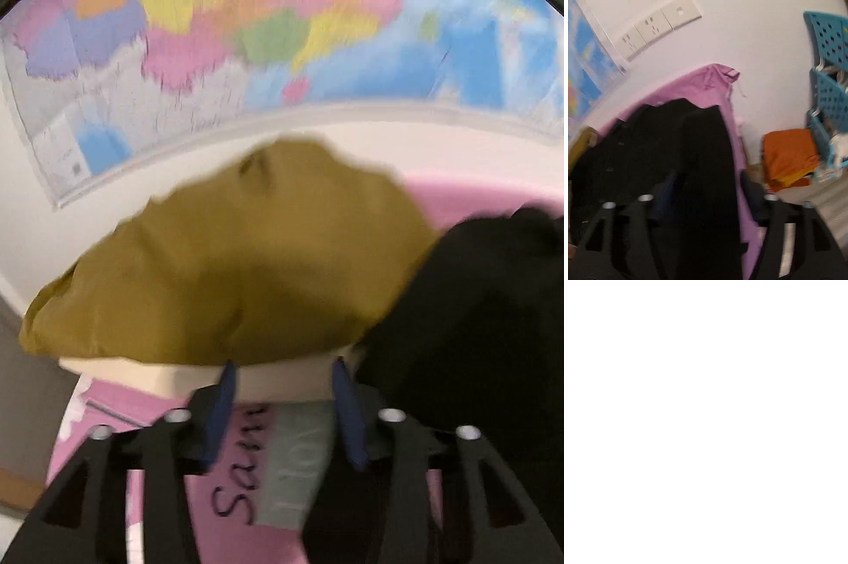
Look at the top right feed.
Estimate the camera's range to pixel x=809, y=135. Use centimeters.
53.0
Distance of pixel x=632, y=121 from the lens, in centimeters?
34.0
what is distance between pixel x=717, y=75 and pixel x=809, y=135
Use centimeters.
54.1
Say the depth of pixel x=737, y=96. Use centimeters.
45.7
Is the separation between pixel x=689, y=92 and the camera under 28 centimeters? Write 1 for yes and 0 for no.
0
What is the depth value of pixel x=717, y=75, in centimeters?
36.3
